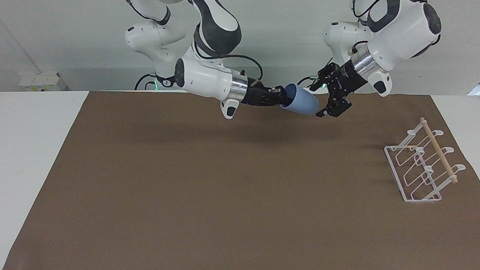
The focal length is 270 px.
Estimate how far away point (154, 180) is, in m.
0.971
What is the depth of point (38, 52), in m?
1.736
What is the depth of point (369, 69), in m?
0.638
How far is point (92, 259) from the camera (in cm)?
81.4
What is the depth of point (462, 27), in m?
1.699
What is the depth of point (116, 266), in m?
0.805
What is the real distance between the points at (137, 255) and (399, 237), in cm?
82.6
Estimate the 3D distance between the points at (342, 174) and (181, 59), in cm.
69.1
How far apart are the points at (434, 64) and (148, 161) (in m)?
2.032
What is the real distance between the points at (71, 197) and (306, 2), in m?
1.496
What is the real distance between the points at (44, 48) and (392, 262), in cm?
218.5
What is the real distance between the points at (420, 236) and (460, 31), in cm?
154.7
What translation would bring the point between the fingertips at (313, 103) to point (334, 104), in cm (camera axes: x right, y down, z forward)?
3.8, 1.5, -7.3
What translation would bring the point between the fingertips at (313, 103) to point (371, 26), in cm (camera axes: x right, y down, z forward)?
9.7, -15.5, -17.0
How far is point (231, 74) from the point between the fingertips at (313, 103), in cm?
26.8
